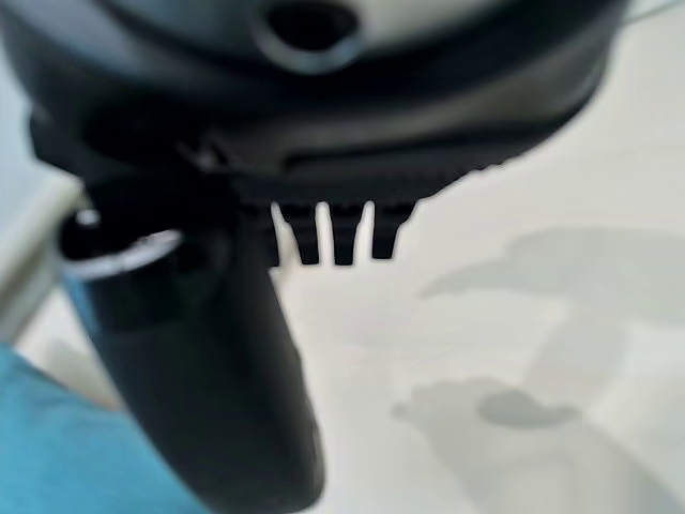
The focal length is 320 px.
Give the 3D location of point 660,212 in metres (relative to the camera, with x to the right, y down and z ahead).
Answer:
(0.232, -0.040, 0.232)

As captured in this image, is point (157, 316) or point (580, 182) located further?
point (580, 182)

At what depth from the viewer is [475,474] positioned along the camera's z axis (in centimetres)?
24.1

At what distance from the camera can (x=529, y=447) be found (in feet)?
0.737

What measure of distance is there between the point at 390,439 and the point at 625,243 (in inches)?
10.05

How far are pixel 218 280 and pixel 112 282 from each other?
0.060 feet

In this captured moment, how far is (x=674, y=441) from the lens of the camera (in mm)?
174

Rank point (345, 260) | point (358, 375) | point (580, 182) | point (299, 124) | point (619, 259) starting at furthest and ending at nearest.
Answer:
point (358, 375) → point (580, 182) → point (619, 259) → point (345, 260) → point (299, 124)

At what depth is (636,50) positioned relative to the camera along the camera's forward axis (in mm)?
311

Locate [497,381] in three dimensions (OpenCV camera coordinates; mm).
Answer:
(126, 92, 262)

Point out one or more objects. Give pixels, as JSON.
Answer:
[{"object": "blue cushion", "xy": [64, 449]}]

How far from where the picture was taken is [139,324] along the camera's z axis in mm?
63

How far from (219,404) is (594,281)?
0.277m

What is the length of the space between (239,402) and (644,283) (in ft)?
0.896

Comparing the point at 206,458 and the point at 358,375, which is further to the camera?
the point at 358,375

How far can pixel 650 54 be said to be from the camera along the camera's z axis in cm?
29.8

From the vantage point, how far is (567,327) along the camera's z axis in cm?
24.3

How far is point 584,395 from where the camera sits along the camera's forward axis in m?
0.215
